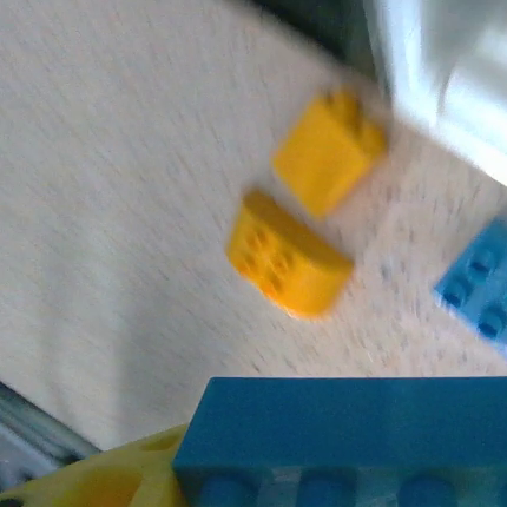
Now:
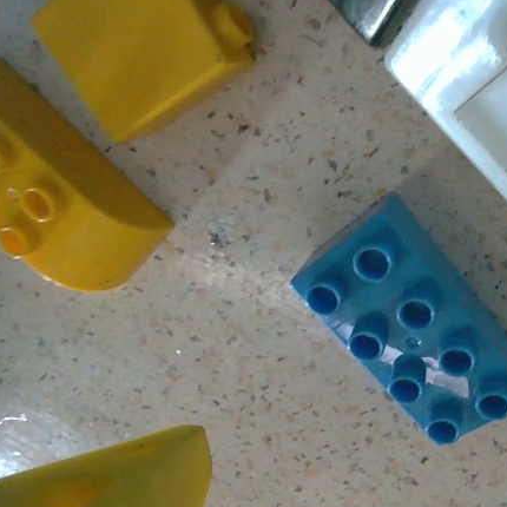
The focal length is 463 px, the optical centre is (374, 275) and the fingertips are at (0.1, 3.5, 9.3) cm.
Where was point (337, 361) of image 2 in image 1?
[482, 353]
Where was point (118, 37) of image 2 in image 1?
[311, 159]
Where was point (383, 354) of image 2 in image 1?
[502, 334]
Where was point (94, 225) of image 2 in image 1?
[311, 274]
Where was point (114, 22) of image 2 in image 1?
[308, 151]
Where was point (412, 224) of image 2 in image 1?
out of view
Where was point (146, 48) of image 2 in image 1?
[326, 162]
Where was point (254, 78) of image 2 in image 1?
[390, 163]
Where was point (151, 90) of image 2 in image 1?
[332, 184]
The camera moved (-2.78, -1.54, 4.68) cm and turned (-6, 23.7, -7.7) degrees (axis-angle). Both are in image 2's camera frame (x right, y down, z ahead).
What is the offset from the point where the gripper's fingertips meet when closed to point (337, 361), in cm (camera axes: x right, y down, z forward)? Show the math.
In image 1: (482, 353)
Lens distortion: small
With the camera's turn undone = (482, 353) rotated by (6, -23.7, 7.7) degrees = (280, 304)
Disparity in x = 280 - 337 = -57 px
Pixels from centre = 280 - 374 = -94 px
Depth = (focal length * move right - pixels from centre * move ahead) / disparity = (463 * (-2.78) - (-94) * 4.68) / (-57) = (-1287.14 - (-439.92)) / (-57) = -847.22 / (-57) = 14.9 cm
Right of the camera = (x - centre x) * depth / focal length = (337 - 374) * 14.9 / 463 = -1.2 cm
Down from the camera = (y - centre y) * depth / focal length = (361 - 275) * 14.9 / 463 = 2.8 cm
From the fingertips = (right, down, depth) - fingertips = (-1.2, 2.8, 14.9) - (0.1, 3.5, 9.3) = (-1.3, -0.7, 5.6) cm
Between the fingers? no
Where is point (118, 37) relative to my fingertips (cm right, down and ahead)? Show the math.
In image 1: (311, 159)
Lens distortion: small, but the point shifts too little to triangulate reliably
Estimated depth: about 10.3 cm
Right of the camera = (x - centre x) * depth / focal length = (118 - 374) * 10.3 / 463 = -5.7 cm
Down from the camera = (y - centre y) * depth / focal length = (37 - 275) * 10.3 / 463 = -5.3 cm
From the fingertips = (right, down, depth) - fingertips = (-5.7, -5.3, 10.3) - (0.1, 3.5, 9.3) = (-5.8, -8.8, 1.0) cm
Between the fingers? no
